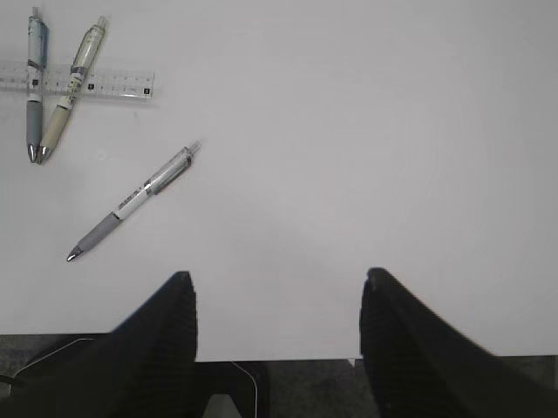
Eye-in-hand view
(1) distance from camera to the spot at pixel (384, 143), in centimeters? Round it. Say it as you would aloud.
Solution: thirty-nine centimetres
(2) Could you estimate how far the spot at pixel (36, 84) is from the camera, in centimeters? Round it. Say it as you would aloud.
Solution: thirty-nine centimetres
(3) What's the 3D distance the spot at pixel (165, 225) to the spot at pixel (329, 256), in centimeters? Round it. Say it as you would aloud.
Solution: fifteen centimetres
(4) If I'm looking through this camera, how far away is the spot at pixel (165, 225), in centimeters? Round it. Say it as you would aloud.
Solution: thirty-eight centimetres
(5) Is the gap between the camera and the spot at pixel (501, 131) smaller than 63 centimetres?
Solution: yes
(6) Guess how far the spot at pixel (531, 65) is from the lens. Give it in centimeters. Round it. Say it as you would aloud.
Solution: forty-one centimetres
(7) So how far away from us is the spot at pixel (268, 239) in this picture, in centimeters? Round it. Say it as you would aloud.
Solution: thirty-eight centimetres
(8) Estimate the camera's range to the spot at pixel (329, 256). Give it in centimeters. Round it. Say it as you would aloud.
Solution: thirty-eight centimetres
